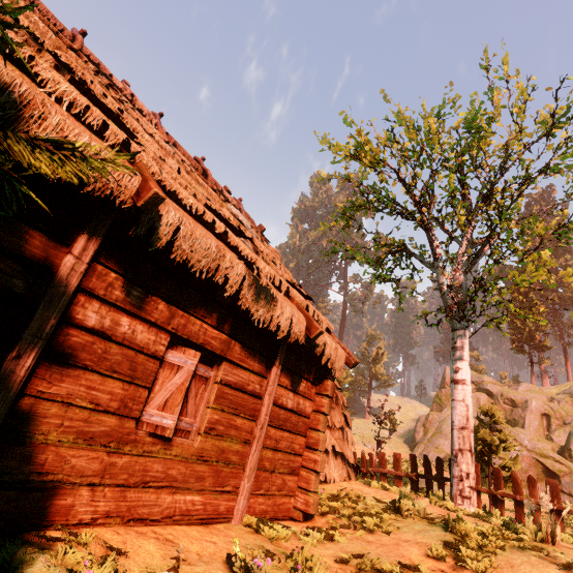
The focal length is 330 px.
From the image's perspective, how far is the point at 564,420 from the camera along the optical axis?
1344 inches

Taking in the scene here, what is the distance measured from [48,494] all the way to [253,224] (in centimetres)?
927

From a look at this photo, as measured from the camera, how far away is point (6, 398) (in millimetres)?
2857

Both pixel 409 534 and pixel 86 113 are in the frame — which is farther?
pixel 409 534

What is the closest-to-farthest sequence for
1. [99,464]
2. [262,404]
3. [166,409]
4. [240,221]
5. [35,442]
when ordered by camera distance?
[35,442]
[99,464]
[166,409]
[262,404]
[240,221]

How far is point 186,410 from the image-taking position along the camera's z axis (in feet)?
15.8

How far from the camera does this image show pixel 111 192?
3646 mm

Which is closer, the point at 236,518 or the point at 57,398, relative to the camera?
the point at 57,398

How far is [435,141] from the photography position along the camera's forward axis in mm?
10621

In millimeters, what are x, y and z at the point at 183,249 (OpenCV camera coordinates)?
(-1328, -477, 4144)

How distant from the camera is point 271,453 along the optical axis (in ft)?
20.5

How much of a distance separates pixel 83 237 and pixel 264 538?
487 cm

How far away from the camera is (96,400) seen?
360cm

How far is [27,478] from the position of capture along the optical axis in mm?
3067

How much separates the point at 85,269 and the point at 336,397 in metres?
8.50

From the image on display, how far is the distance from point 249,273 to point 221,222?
3.40 ft

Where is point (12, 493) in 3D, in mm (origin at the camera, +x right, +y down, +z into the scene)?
(-2507, 1888, 2974)

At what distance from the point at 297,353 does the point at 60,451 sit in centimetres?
452

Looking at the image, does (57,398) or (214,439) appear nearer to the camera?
(57,398)

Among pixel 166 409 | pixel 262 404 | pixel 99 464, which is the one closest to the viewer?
pixel 99 464

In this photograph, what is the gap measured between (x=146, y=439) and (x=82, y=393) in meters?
1.08

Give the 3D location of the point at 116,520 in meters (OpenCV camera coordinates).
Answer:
(-1.95, 2.66, 3.79)

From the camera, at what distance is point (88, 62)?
6.04m
